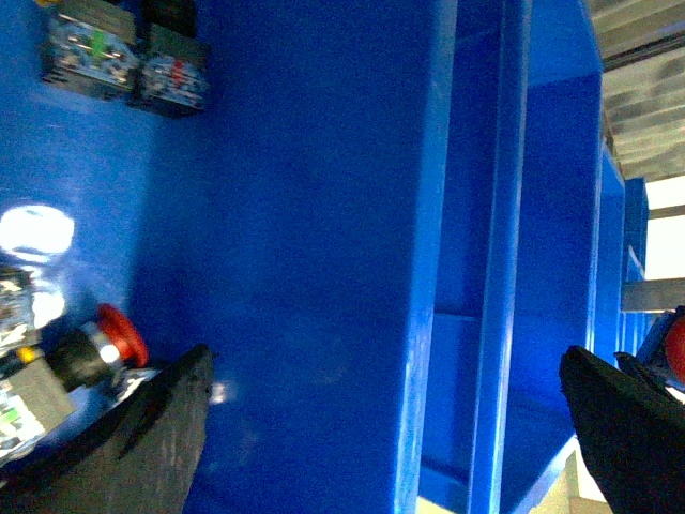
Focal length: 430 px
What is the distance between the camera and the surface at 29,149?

About 20.4 cm.

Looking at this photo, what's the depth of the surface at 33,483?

About 6.4 cm.

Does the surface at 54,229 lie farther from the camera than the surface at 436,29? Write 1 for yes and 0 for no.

1

